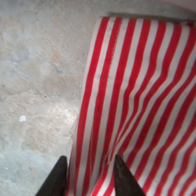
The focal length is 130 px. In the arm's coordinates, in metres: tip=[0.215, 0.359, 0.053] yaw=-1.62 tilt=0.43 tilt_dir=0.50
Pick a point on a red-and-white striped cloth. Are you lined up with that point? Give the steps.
Red-and-white striped cloth: at (180, 93)
Where the gripper would land: (90, 151)
Error right in the picture ≈ 0.069 m
Error up in the picture ≈ 0.045 m
Picture right, in the arm's axes = (cos(yaw), sin(yaw)) = (cos(-1.62), sin(-1.62)) = (-0.049, -0.999)
Picture up, in the arm's axes = (-sin(yaw), cos(yaw)) = (0.999, -0.049)
Move = error right * picture right + error up * picture up = 0.069 * (-0.049, -0.999) + 0.045 * (0.999, -0.049) = (0.042, -0.071) m
Target = tip + move = (0.215, 0.359) + (0.042, -0.071) = (0.257, 0.288) m
Distance to move = sqrt(0.042^2 + (-0.071)^2) = 0.082 m
Lined up (within 0.02 m)? 0.082 >= 0.02, so no
